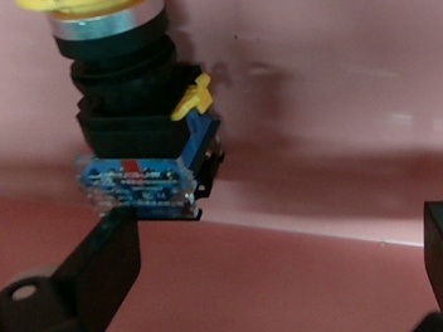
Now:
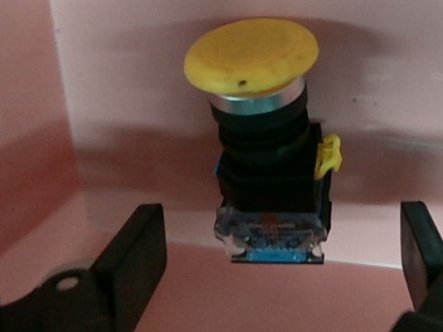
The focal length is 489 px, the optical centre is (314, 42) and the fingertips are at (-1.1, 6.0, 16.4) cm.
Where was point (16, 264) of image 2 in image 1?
out of view
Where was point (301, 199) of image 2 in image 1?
[160, 142]
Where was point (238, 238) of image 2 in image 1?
[102, 190]
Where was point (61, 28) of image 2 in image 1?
out of view
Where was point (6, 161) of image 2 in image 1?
out of view
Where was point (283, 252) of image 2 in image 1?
[153, 206]
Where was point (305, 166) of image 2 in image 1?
[166, 106]
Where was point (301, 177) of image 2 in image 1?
[158, 117]
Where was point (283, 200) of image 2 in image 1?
[142, 144]
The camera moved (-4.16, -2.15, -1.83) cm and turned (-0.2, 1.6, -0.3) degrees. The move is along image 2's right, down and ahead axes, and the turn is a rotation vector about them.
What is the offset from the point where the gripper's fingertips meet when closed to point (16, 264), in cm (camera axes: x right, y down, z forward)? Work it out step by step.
Same point in image 1: out of view, so can't triangulate
Estimated depth ≈ 16.5 cm
Right of the camera ≈ -10.2 cm
Down from the camera ≈ 7.6 cm
Offset = (right, down, depth) − fingertips = (-10.2, 7.6, 16.5) − (-1.1, 6.0, 16.4) = (-9.1, 1.6, 0.1) cm
Between the fingers? no
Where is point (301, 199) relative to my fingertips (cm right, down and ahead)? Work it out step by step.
Same point in image 1: (160, 142)
Lens distortion: small
With the camera's turn undone = (160, 142) rotated by (0.2, -1.6, 0.3) degrees = (144, 140)
Shift in x = 144 − 301 = -157 px
Pixels from centre = 144 − 314 = -170 px
Depth = (focal length × move right − pixels from centre × move ahead) / shift = (489 × (-4.16) − (-170) × (-1.83)) / (-157) = (-2034.24 − 311.1) / (-157) = -2345.34 / (-157) = 14.9 cm
Right of the camera = (x − centre x) × depth / focal length = (301 − 314) × 14.9 / 489 = -0.4 cm
Down from the camera = (y − centre y) × depth / focal length = (199 − 42) × 14.9 / 489 = 4.8 cm
Offset = (right, down, depth) − fingertips = (-0.4, 4.8, 14.9) − (-1.1, 6.0, 16.4) = (0.7, -1.2, -1.5) cm
Between the fingers? maybe
